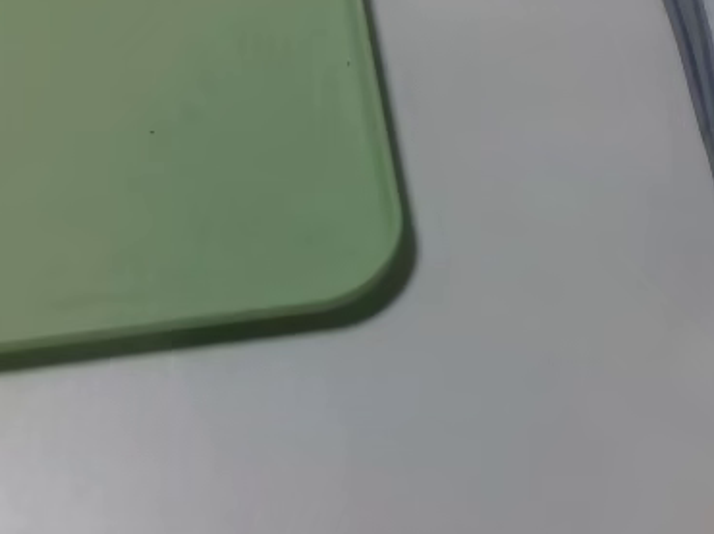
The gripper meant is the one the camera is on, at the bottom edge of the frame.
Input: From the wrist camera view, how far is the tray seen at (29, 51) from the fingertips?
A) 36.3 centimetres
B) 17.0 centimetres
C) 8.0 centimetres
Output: A
